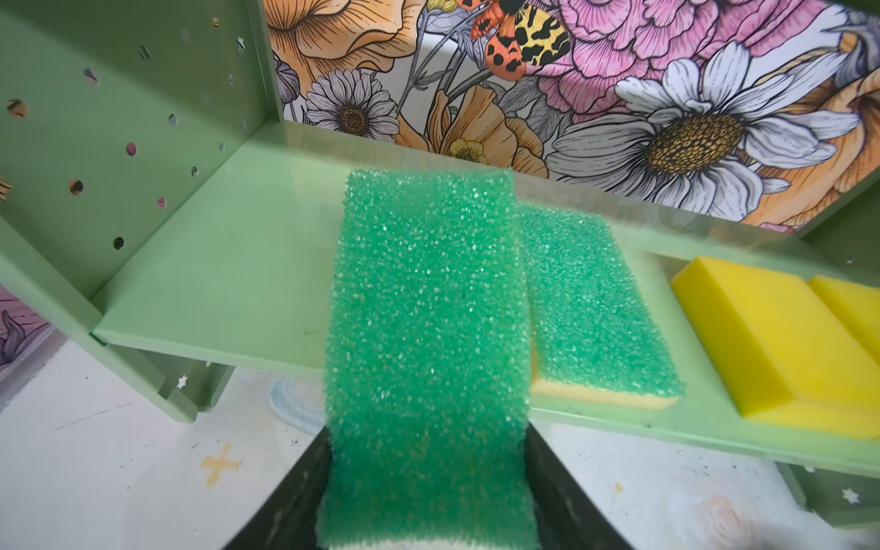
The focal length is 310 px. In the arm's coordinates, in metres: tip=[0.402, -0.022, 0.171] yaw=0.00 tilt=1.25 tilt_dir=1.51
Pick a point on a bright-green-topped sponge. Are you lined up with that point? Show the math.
Bright-green-topped sponge: at (428, 310)
Where the gripper would land if lowered straight down: (411, 473)
Gap right in the image ≈ -0.004 m
Gap up in the image ≈ 0.025 m
Image right, in the arm's axes = (cos(yaw), sin(yaw)) = (cos(0.00), sin(0.00)) = (1.000, 0.000)
Image up, in the arm's axes = (-sin(yaw), cos(yaw)) = (0.000, 1.000)
Move = gap right · image right + gap up · image up = -0.004 · (1.000, 0.000) + 0.025 · (0.000, 1.000) = (-0.004, 0.025) m
Goal = tip + move = (0.402, -0.022) + (-0.004, 0.025) = (0.398, 0.003) m
Distance to move = √((-0.004)² + 0.025²) = 0.025 m
Lined up (within 0.02 m)? 0.025 ≥ 0.02, so no
